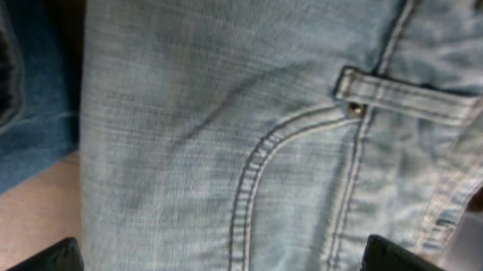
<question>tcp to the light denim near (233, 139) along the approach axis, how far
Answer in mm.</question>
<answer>About 40 millimeters along the axis.</answer>
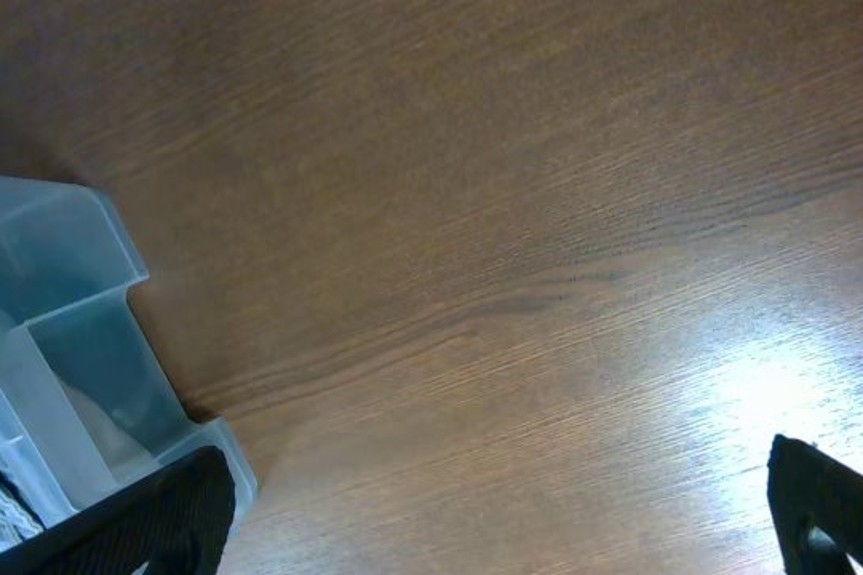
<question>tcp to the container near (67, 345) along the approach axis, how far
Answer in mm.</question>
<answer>About 167 millimeters along the axis.</answer>
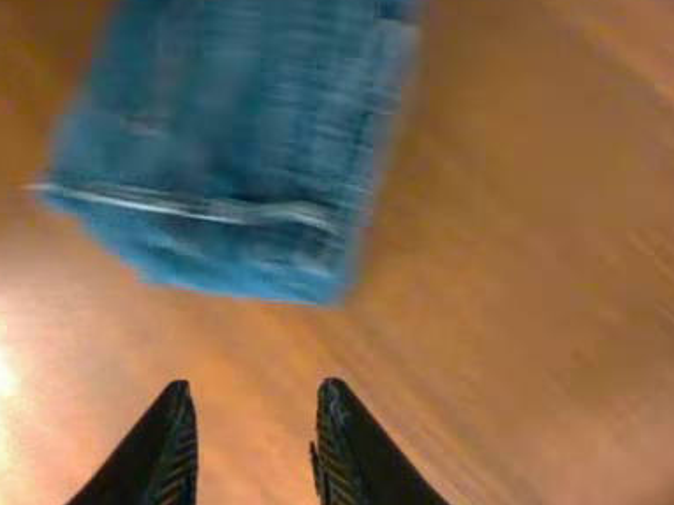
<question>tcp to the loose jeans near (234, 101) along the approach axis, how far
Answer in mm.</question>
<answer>About 277 millimeters along the axis.</answer>
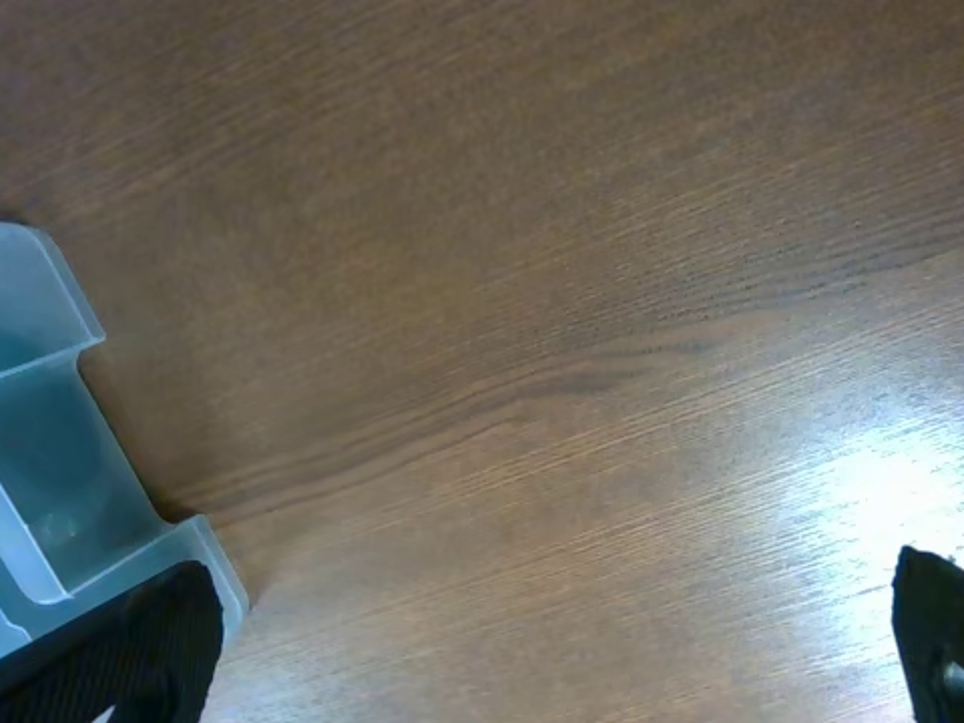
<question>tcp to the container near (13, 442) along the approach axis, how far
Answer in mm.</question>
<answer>About 164 millimeters along the axis.</answer>
